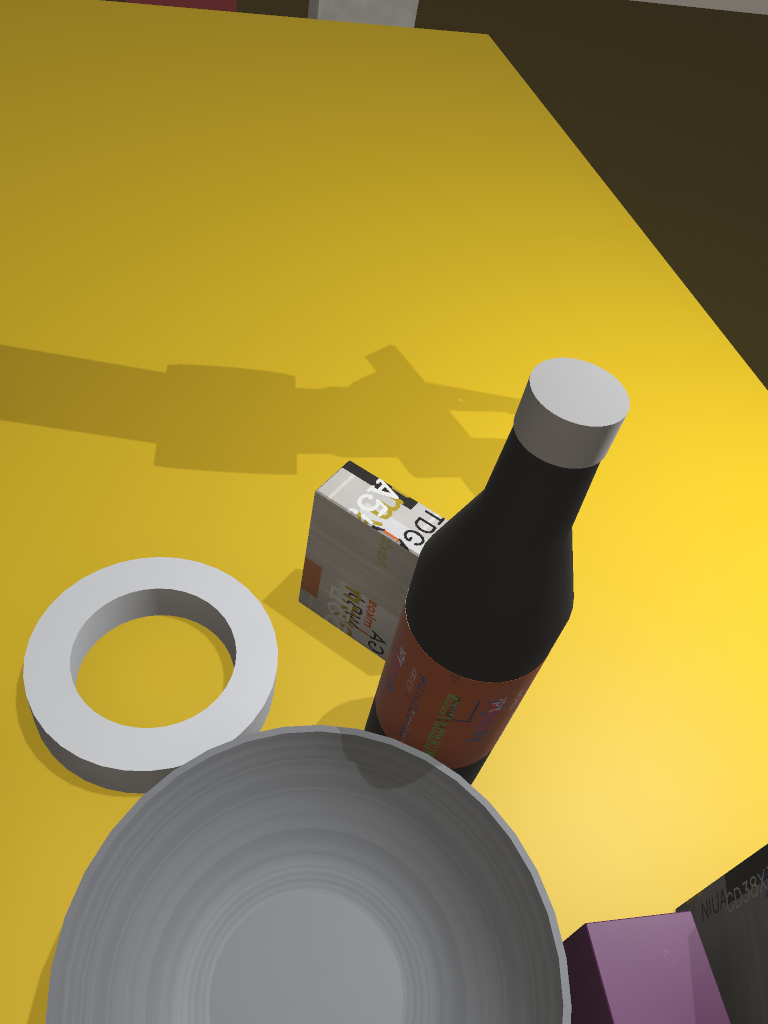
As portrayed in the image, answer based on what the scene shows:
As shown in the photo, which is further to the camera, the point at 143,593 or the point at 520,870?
the point at 143,593

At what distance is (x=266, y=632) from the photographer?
0.413 meters

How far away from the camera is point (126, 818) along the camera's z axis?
0.315 meters

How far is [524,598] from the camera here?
0.281m

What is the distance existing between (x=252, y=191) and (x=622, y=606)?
0.487m

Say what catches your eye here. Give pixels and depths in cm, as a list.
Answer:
- bottle [498, 575]: 27.8 cm

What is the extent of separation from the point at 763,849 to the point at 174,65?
0.893 meters

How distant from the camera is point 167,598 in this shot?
0.426 metres

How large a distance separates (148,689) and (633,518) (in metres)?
0.319

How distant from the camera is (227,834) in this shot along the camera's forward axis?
350mm

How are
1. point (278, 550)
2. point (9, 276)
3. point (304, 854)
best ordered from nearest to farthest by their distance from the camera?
1. point (304, 854)
2. point (278, 550)
3. point (9, 276)

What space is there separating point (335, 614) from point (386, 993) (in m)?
0.177

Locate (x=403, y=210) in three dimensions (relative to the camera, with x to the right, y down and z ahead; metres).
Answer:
(0.018, -0.273, 0.754)

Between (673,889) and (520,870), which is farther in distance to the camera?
(673,889)

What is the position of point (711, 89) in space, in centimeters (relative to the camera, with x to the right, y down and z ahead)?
(149.0, -192.3, 379.3)

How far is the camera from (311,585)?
1.439 ft

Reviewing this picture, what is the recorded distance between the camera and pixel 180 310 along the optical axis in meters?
0.607

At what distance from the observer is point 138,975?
312mm
